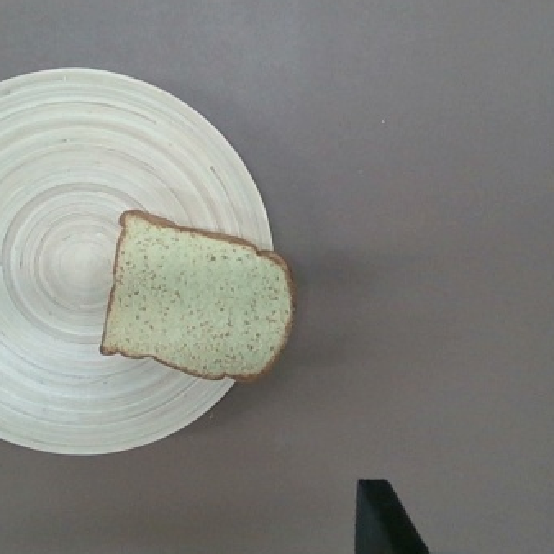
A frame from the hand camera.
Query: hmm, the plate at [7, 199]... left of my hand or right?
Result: left
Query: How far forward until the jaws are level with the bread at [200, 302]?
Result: 317 millimeters
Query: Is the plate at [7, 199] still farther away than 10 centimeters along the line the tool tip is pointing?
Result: yes
